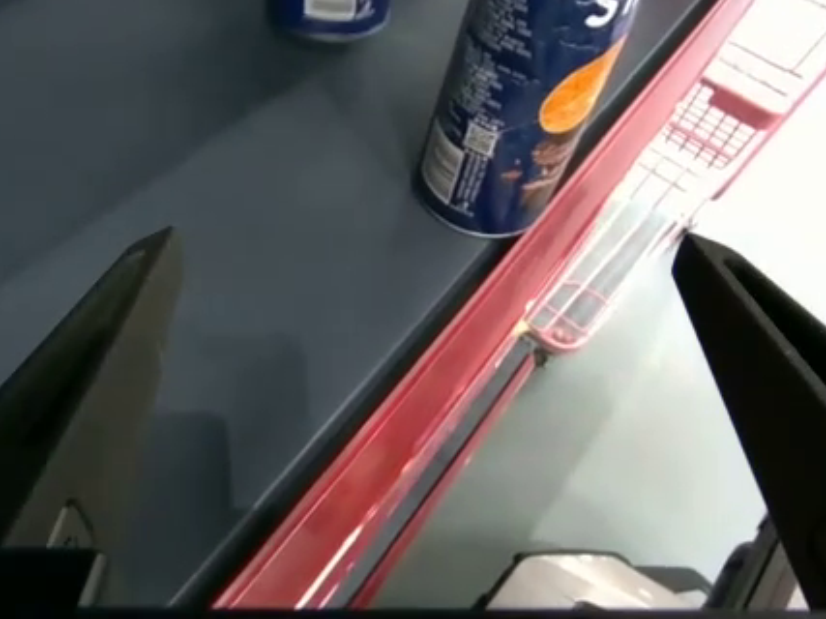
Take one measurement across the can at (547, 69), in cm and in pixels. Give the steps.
Actual span ≈ 5.7 cm
Opposite edges: (460, 32), (599, 92)
Span in pixels = sqrt((599 - 460)^2 + (92 - 32)^2) = 151 px
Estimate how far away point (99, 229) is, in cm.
27.2
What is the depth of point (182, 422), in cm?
22.9
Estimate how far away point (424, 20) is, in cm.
38.0
